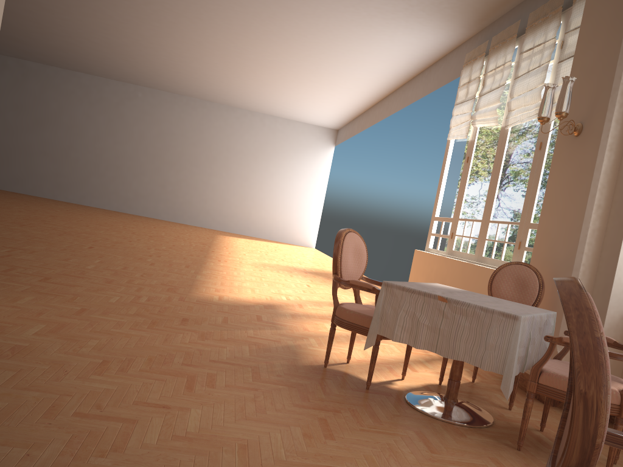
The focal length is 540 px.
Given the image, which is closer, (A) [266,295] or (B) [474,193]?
(A) [266,295]

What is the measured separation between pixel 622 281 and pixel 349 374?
1.87m

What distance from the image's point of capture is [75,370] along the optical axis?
263cm

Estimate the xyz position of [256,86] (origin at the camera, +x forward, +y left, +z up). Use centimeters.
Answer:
(1375, 140, 393)

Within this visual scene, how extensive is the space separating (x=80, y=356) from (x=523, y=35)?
5.67 meters

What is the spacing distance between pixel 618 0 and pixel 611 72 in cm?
54

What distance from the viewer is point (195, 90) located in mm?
15926

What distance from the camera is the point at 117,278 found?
531cm

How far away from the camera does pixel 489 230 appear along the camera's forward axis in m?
6.04

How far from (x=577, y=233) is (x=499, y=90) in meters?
3.13

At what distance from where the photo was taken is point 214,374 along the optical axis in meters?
2.97

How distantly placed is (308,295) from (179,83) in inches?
422

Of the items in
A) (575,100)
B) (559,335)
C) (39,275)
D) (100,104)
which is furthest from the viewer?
(100,104)

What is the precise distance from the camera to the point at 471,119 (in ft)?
22.5

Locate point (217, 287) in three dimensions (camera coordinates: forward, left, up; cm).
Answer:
(599, 104, -52)

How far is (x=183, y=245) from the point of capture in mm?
9980

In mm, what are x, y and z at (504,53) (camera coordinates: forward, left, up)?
(6418, -2291, 2224)

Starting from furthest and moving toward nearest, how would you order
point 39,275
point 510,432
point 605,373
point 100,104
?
1. point 100,104
2. point 39,275
3. point 510,432
4. point 605,373

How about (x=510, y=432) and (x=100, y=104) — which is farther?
(x=100, y=104)

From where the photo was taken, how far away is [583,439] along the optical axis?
0.88 m

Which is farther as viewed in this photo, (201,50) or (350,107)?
(350,107)

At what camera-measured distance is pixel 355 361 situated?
388cm

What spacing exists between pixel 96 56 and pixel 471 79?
10.5 metres
